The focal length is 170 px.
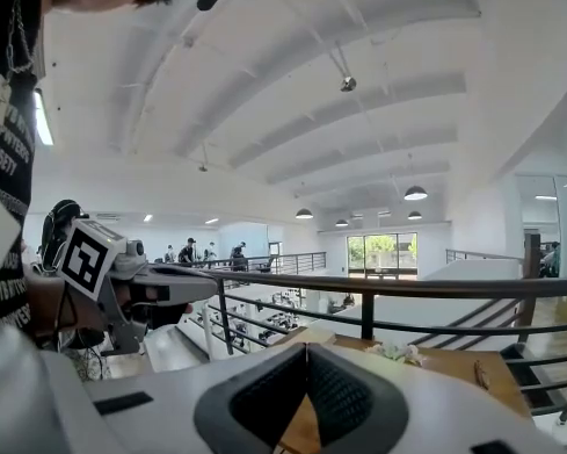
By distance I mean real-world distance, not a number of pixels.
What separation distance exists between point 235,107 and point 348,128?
230.8 cm

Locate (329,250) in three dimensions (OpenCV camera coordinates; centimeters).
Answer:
(176.3, 87.2, 648.8)

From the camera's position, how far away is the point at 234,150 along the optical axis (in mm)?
4462

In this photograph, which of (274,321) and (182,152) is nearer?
(182,152)

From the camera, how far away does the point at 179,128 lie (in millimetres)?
3195

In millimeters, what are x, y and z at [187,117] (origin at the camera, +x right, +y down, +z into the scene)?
(-1815, -2050, 2961)

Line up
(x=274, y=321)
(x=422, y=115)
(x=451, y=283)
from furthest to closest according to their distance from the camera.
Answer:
(x=274, y=321) > (x=422, y=115) > (x=451, y=283)

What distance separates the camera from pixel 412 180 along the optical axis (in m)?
4.762

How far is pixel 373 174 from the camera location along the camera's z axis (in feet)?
16.615

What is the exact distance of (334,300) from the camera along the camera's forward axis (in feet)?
24.590

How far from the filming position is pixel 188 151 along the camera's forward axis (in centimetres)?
382.5

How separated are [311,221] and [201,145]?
13.983 feet

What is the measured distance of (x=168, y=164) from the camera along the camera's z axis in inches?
165.33

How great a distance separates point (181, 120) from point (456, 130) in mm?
5704

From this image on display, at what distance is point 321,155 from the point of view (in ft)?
15.264

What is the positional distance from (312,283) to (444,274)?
1.778 meters

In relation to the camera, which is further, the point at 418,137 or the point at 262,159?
the point at 262,159

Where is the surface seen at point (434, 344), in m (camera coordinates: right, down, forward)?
(1.780, 1.360, 1.332)

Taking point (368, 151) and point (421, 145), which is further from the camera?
point (368, 151)

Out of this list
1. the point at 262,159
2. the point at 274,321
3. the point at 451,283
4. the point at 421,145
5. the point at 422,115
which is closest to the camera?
the point at 451,283

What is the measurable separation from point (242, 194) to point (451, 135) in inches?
228.45

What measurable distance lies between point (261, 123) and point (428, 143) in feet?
12.288

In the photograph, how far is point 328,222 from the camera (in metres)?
6.636
